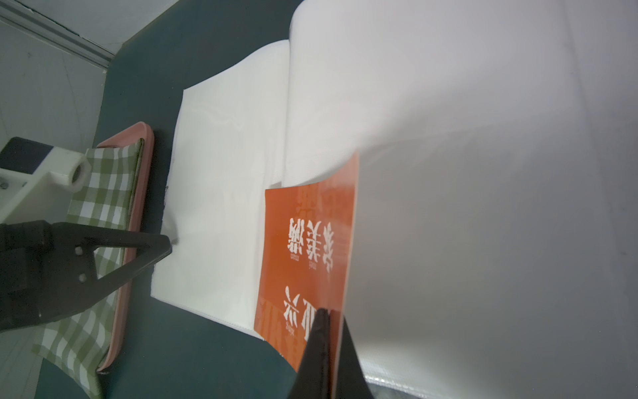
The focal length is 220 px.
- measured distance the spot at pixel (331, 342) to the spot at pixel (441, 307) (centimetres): 7.0
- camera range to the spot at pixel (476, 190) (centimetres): 11.3
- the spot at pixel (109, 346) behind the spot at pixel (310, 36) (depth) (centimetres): 9.0
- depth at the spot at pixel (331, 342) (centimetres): 7.6
